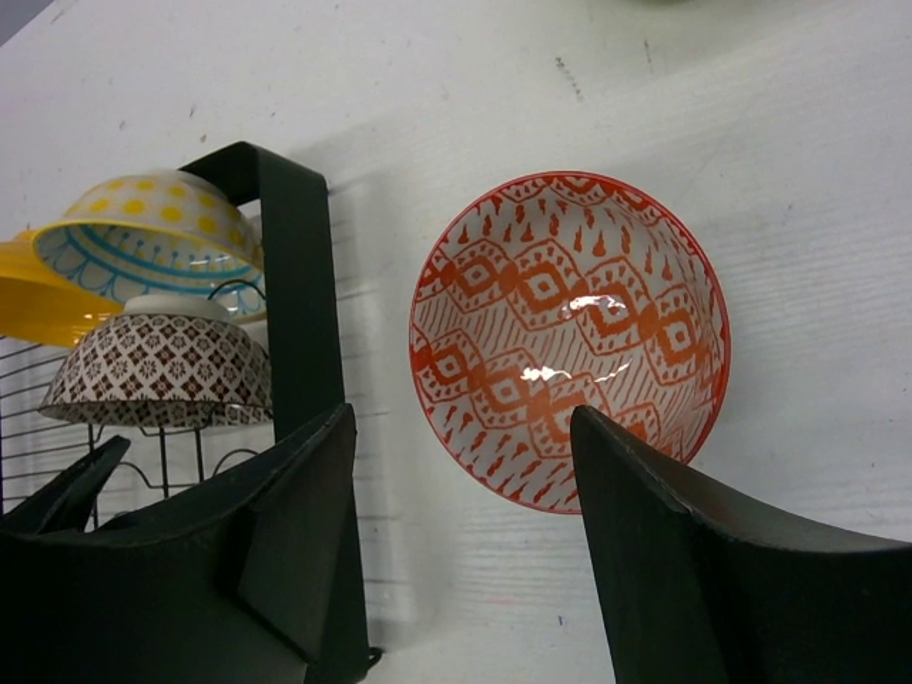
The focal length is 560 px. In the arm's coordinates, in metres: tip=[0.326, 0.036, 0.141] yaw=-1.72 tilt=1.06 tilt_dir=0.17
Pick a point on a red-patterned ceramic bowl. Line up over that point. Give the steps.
Red-patterned ceramic bowl: at (565, 295)
Going straight down, the gripper lands at: (599, 413)
Offset right in the image ≈ -0.001 m
Offset up in the image ≈ 0.049 m
Image right, in the arm's axes = (cos(yaw), sin(yaw)) = (cos(-1.72), sin(-1.72)) = (-0.149, -0.989)
Image up, in the arm's axes = (-sin(yaw), cos(yaw)) = (0.989, -0.149)
Move = offset right · image right + offset up · image up = -0.001 · (-0.149, -0.989) + 0.049 · (0.989, -0.149) = (0.049, -0.006) m
New position = tip + move = (0.326, 0.036) + (0.049, -0.006) = (0.375, 0.030) m
Distance to move = √(0.049² + (-0.006)²) = 0.049 m
Lined up to begin with (within 0.02 m)? 0.049 ≥ 0.02, so no
